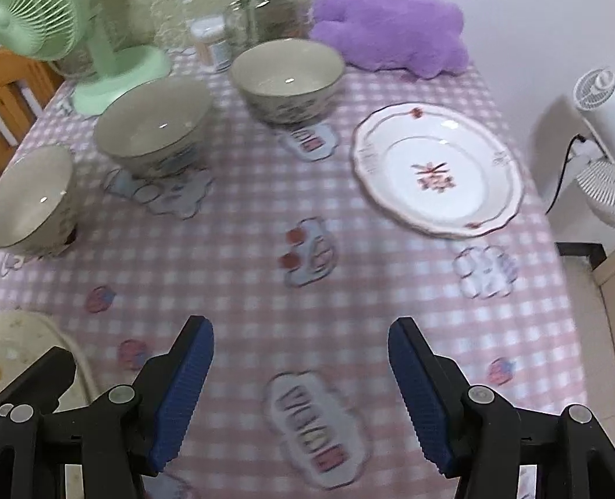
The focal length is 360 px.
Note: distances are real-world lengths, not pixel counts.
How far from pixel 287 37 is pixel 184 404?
1.476 ft

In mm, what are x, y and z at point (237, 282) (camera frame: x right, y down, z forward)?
(-59, 28, 296)

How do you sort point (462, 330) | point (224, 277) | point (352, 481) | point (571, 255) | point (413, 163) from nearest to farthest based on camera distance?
1. point (352, 481)
2. point (462, 330)
3. point (224, 277)
4. point (413, 163)
5. point (571, 255)

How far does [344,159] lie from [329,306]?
16.2 cm

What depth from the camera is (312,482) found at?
0.216 m

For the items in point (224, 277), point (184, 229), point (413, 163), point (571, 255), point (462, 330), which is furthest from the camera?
point (571, 255)

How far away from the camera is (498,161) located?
1.087 ft

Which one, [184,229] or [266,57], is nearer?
[184,229]

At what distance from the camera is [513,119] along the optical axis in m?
0.612

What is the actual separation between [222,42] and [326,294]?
1.204 ft

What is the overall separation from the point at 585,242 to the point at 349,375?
124.9 cm

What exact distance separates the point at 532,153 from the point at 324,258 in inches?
26.21

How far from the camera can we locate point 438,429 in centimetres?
6.9

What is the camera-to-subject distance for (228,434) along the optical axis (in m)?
0.233

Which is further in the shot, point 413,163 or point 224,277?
point 413,163

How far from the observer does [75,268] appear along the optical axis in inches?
11.92

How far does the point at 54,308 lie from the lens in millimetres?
280

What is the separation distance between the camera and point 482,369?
25.3cm

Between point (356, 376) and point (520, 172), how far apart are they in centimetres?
29.5

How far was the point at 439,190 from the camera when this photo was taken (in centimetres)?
33.6

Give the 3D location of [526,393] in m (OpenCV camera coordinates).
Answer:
(0.180, 0.120, 0.238)

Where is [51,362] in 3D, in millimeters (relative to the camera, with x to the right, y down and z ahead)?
(-99, 46, 109)

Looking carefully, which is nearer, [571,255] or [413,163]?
[413,163]
